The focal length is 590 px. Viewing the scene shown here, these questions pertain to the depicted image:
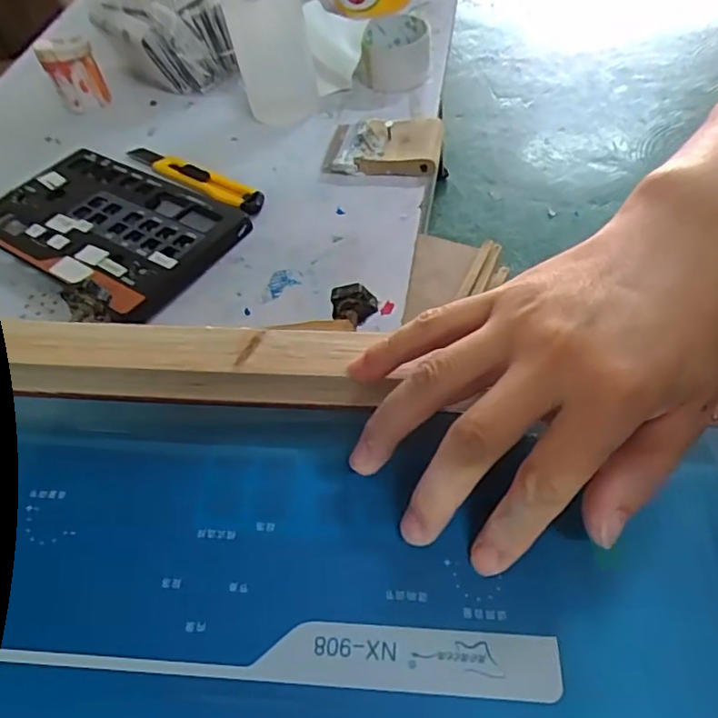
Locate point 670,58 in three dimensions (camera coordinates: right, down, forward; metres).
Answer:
(0.991, -0.957, 1.878)

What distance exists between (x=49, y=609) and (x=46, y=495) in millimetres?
54

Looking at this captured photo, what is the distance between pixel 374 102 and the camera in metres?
0.67

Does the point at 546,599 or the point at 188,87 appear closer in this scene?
the point at 546,599

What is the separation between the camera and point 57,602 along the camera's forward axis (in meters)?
0.26

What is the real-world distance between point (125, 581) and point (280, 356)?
0.12 m

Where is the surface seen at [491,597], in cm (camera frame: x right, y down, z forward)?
(5.6, 10.0, 24.8)

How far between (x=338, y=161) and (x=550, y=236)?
993 mm

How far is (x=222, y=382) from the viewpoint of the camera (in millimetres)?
298

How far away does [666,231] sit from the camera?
0.25 metres

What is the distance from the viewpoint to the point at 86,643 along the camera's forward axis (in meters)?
0.24

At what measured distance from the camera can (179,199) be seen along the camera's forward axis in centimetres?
57.6

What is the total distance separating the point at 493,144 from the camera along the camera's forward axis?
1687mm

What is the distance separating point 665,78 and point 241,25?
1.73 metres

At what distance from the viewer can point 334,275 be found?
503 millimetres

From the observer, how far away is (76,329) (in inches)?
12.24

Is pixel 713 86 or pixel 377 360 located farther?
pixel 713 86

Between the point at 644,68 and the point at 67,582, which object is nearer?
the point at 67,582

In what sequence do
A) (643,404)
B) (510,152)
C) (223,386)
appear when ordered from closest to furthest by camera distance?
(643,404)
(223,386)
(510,152)

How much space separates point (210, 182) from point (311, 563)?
44.4 centimetres

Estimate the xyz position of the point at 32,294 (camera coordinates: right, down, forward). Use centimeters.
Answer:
(-29.4, -5.8, 53.0)

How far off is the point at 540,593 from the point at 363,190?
42.4 centimetres

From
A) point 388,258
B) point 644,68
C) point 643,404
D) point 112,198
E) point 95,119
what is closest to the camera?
point 643,404
